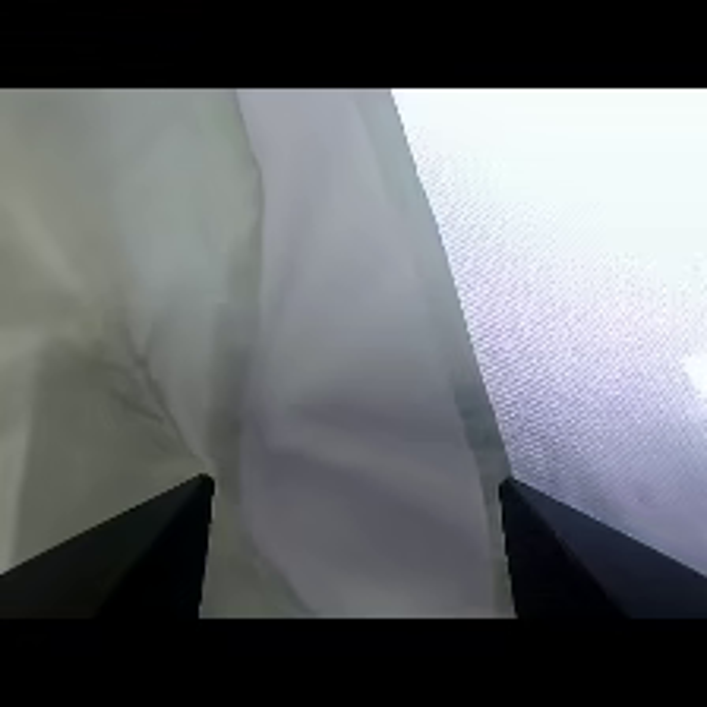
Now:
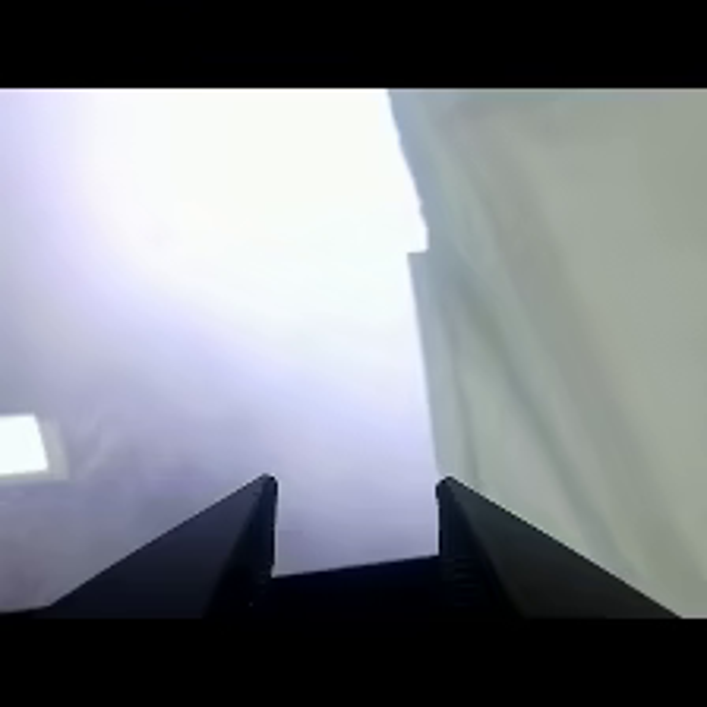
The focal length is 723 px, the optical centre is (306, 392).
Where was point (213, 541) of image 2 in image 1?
on the gripper
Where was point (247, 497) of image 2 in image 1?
on the gripper
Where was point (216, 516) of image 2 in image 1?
on the gripper
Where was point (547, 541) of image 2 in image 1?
on the gripper
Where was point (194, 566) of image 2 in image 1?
on the gripper
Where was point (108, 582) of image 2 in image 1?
on the gripper
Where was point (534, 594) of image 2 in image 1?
on the gripper
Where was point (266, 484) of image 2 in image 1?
on the gripper
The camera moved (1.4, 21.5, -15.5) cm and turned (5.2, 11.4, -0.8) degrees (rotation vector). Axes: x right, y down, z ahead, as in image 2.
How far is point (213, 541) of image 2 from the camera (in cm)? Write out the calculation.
Match in image 1: it moves with the camera, so can't triangulate
Estimated depth ~ 12.5 cm
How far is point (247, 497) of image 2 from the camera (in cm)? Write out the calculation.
Match in image 1: it moves with the camera, so can't triangulate
Estimated depth ~ 15.0 cm
